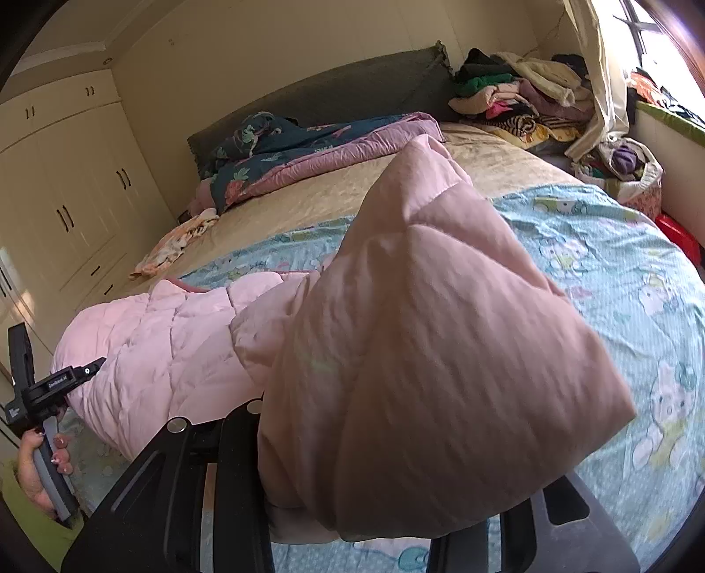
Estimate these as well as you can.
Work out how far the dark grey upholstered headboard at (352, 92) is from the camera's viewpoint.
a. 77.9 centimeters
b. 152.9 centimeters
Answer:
b.
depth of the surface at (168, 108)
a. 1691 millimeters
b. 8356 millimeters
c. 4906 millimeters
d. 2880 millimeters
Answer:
a.
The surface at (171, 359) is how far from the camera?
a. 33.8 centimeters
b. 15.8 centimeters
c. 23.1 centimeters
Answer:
b.
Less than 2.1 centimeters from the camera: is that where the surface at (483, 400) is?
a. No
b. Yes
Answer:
a.
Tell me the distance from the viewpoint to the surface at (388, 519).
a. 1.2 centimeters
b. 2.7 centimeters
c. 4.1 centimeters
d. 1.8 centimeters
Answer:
c.
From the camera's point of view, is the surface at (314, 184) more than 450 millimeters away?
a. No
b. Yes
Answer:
b.
